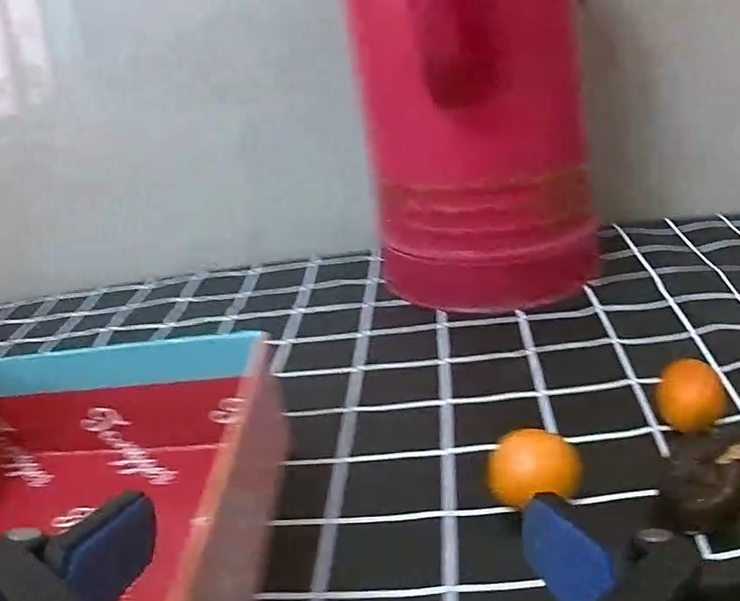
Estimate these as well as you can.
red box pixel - (148,443)
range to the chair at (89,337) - can't see any chair
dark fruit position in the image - (704,483)
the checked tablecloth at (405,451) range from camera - 11 inches
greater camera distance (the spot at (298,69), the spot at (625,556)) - the spot at (298,69)
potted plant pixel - not in this picture
